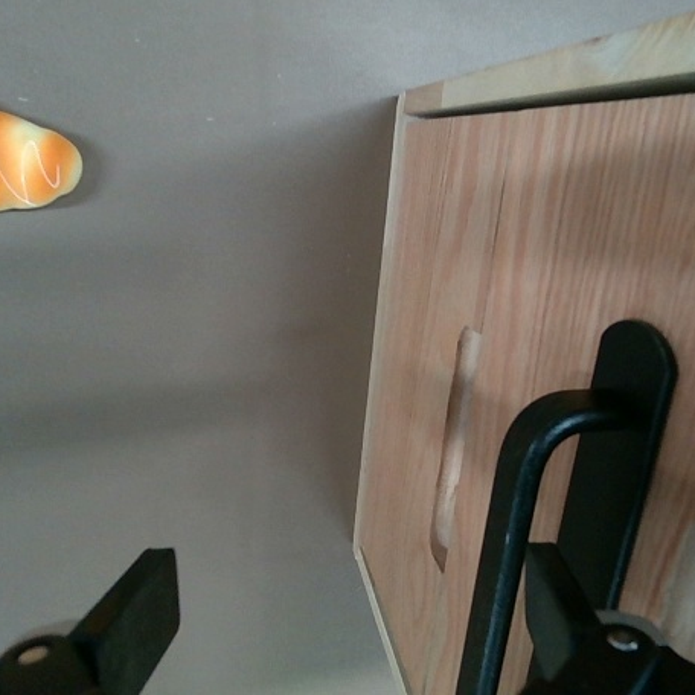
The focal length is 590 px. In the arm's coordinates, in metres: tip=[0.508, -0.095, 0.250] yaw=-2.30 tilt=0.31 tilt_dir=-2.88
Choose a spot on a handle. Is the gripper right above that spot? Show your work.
Handle: at (619, 416)
Where the gripper would land: (271, 299)
Gap right in the image: about 0.069 m
Gap up in the image: about 0.034 m, ignoring height (the point only appears below the landing spot because of the viewpoint)
Image right, in the arm's axes = (cos(yaw), sin(yaw)) = (cos(-2.30), sin(-2.30)) = (-0.666, -0.746)
Image up, in the arm's axes = (-sin(yaw), cos(yaw)) = (0.746, -0.666)
Move = gap right * image right + gap up * image up = 0.069 * (-0.666, -0.746) + 0.034 * (0.746, -0.666) = (-0.021, -0.074) m
Target = tip + move = (0.508, -0.095) + (-0.021, -0.074) = (0.487, -0.169) m
Distance to move = sqrt((-0.021)^2 + (-0.074)^2) = 0.077 m
Lined up (within 0.02 m)? 0.077 >= 0.02, so no
